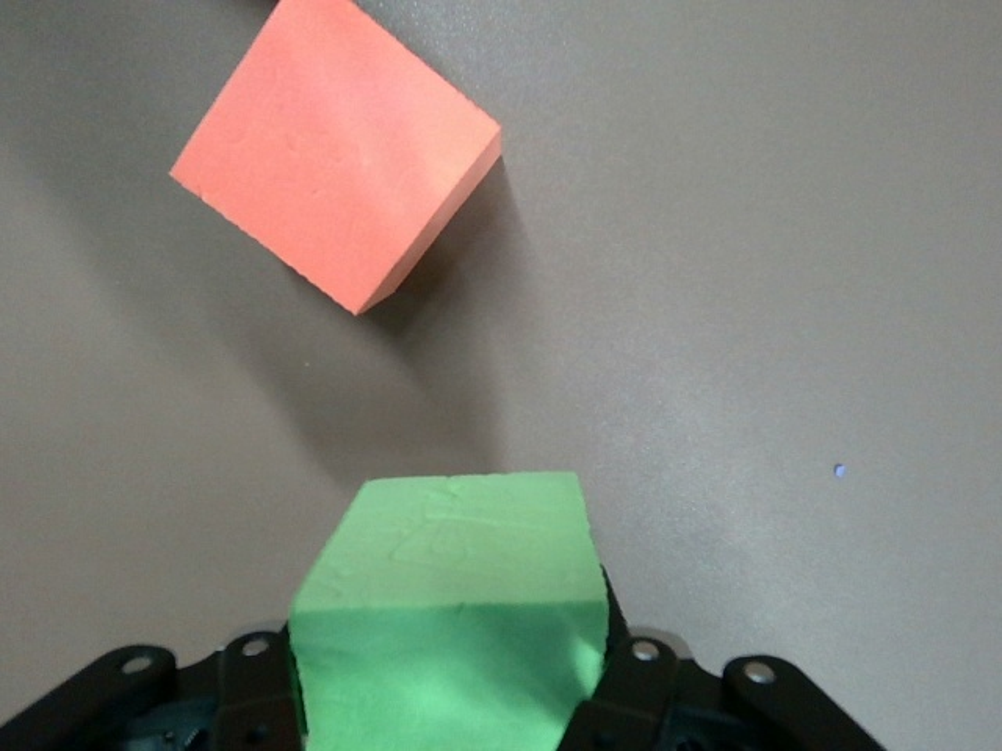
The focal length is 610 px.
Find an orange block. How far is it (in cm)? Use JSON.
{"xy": [338, 149], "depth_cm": 15.2}
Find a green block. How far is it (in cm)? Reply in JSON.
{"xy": [448, 609], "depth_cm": 10.8}
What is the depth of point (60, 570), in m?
0.247
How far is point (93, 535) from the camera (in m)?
0.243
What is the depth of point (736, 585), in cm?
25.0
